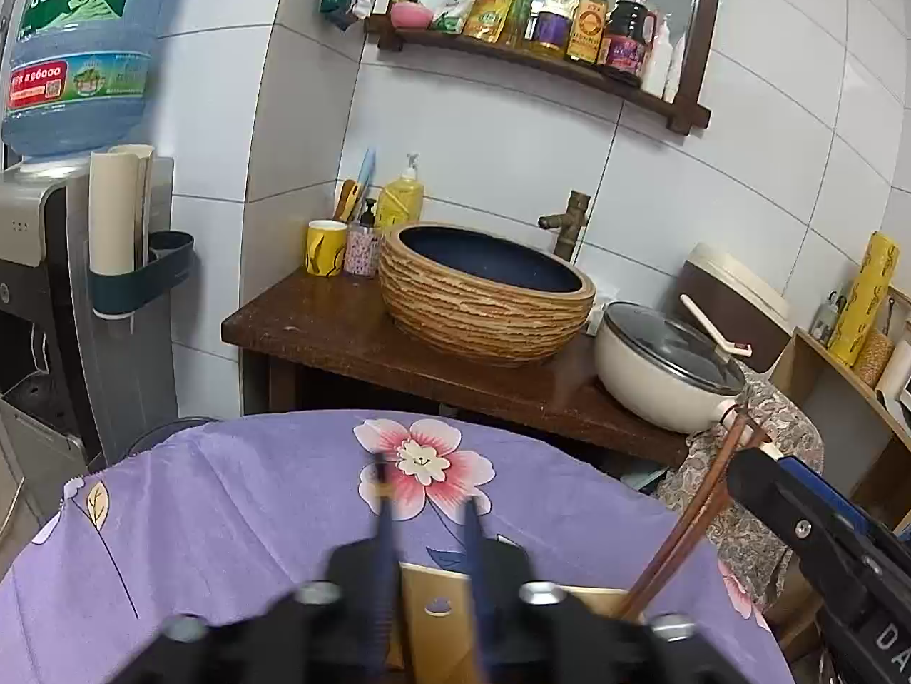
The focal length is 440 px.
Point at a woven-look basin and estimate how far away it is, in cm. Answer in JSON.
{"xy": [479, 296], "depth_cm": 59.5}
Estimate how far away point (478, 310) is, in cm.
60.7
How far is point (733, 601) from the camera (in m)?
0.357
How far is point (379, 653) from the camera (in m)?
0.068
